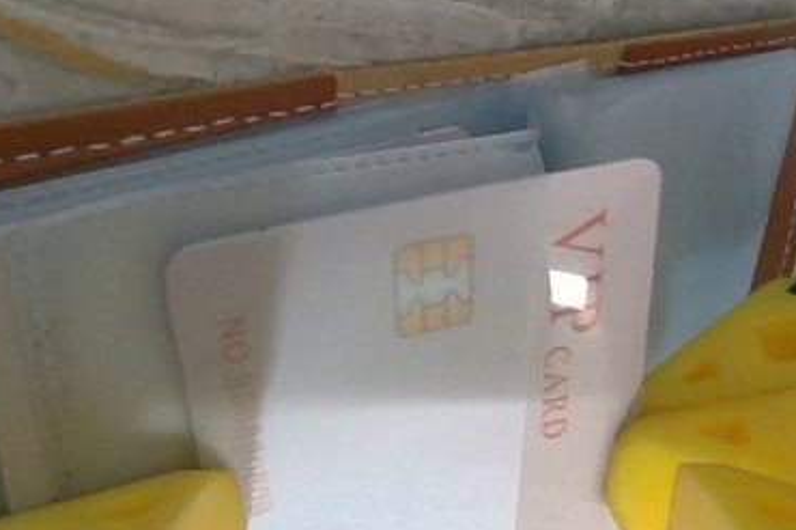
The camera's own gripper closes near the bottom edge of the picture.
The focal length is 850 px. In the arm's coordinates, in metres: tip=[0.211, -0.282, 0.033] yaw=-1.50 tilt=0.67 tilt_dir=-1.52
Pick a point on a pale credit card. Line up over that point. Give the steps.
Pale credit card: pixel (424, 386)
Spot straight below the gripper: (400, 467)
Gap right in the image ≈ 0.004 m
Gap up in the image ≈ 0.010 m
Image right, in the arm's axes = (cos(yaw), sin(yaw)) = (cos(-1.50), sin(-1.50)) = (0.071, -0.997)
Image up, in the arm's axes = (-sin(yaw), cos(yaw)) = (0.997, 0.071)
Move = gap right × image right + gap up × image up = 0.004 × (0.071, -0.997) + 0.010 × (0.997, 0.071) = (0.010, -0.003) m
New position = tip + move = (0.211, -0.282) + (0.010, -0.003) = (0.221, -0.285) m
Distance to move = √(0.010² + (-0.003)²) = 0.010 m
Lined up before the move (within 0.02 m)? 0.010 < 0.02, so yes
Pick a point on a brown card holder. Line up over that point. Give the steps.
Brown card holder: pixel (59, 138)
Spot straight below the gripper: (400, 467)
Gap right in the image ≈ -0.027 m
Gap up in the image ≈ 0.045 m
Image right, in the arm's axes = (cos(yaw), sin(yaw)) = (cos(-1.50), sin(-1.50)) = (0.071, -0.997)
Image up, in the arm's axes = (-sin(yaw), cos(yaw)) = (0.997, 0.071)
Move = gap right × image right + gap up × image up = -0.027 × (0.071, -0.997) + 0.045 × (0.997, 0.071) = (0.043, 0.030) m
New position = tip + move = (0.211, -0.282) + (0.043, 0.030) = (0.254, -0.252) m
Distance to move = √(0.043² + 0.030²) = 0.052 m
Lined up before the move (within 0.02 m)? 0.052 ≥ 0.02, so no
